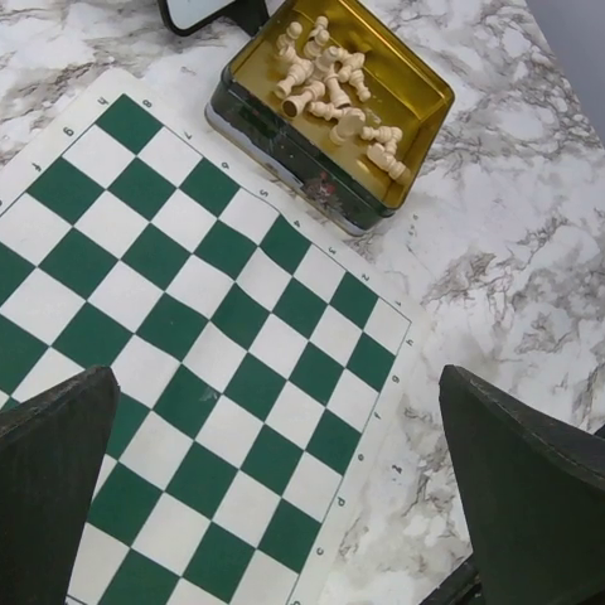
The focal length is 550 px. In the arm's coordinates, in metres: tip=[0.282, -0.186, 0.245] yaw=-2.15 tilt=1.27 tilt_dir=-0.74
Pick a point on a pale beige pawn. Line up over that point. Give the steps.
Pale beige pawn: at (299, 72)
Going straight down, the gripper lands at: (126, 456)
Gap right in the image ≈ 0.106 m
Gap up in the image ≈ 0.324 m
Image right, in the arm's axes = (cos(yaw), sin(yaw)) = (cos(-2.15), sin(-2.15)) = (-0.547, -0.837)
Image up, in the arm's axes = (-sin(yaw), cos(yaw)) = (0.837, -0.547)
Move = gap right × image right + gap up × image up = 0.106 × (-0.547, -0.837) + 0.324 × (0.837, -0.547) = (0.213, -0.266) m
Target = tip + move = (0.282, -0.186) + (0.213, -0.266) = (0.495, -0.452) m
Length of the move = √(0.213² + (-0.266)²) = 0.341 m
Lined up already (within 0.02 m)? 0.341 ≥ 0.02, so no
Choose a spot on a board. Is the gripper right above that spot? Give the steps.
Board: at (129, 259)
Going straight down, the gripper lands at: (126, 456)
Gap right in the image ≈ -0.013 m
Gap up in the image ≈ 0.131 m
Image right, in the arm's axes = (cos(yaw), sin(yaw)) = (cos(-2.15), sin(-2.15)) = (-0.547, -0.837)
Image up, in the arm's axes = (-sin(yaw), cos(yaw)) = (0.837, -0.547)
Move = gap right × image right + gap up × image up = -0.013 × (-0.547, -0.837) + 0.131 × (0.837, -0.547) = (0.117, -0.061) m
Target = tip + move = (0.282, -0.186) + (0.117, -0.061) = (0.399, -0.247) m
Length of the move = √(0.117² + (-0.061)²) = 0.132 m
Lined up (within 0.02 m)? 0.132 ≥ 0.02, so no
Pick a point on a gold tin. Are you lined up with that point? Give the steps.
Gold tin: at (325, 169)
Going straight down, the gripper lands at: (126, 456)
Gap right in the image ≈ 0.119 m
Gap up in the image ≈ 0.215 m
Image right, in the arm's axes = (cos(yaw), sin(yaw)) = (cos(-2.15), sin(-2.15)) = (-0.547, -0.837)
Image up, in the arm's axes = (-sin(yaw), cos(yaw)) = (0.837, -0.547)
Move = gap right × image right + gap up × image up = 0.119 × (-0.547, -0.837) + 0.215 × (0.837, -0.547) = (0.115, -0.217) m
Target = tip + move = (0.282, -0.186) + (0.115, -0.217) = (0.397, -0.403) m
Length of the move = √(0.115² + (-0.217)²) = 0.246 m
Lined up (within 0.02 m)? 0.246 ≥ 0.02, so no
